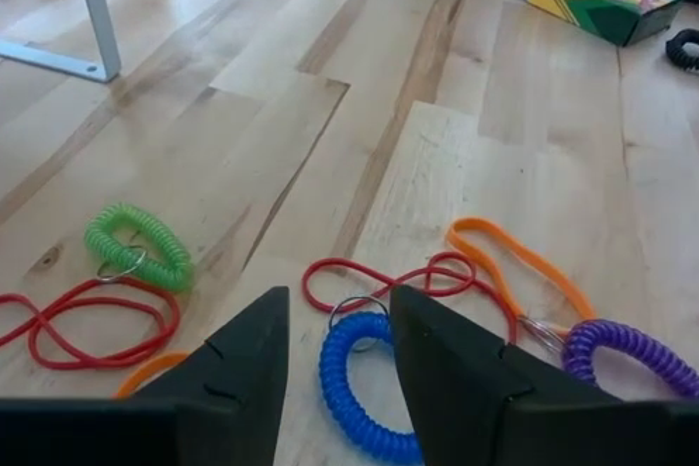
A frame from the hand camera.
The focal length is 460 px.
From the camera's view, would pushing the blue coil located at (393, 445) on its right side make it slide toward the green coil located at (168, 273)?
yes

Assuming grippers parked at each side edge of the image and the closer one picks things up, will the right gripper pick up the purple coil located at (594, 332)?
yes

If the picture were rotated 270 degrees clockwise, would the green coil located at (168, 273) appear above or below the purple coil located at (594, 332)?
below

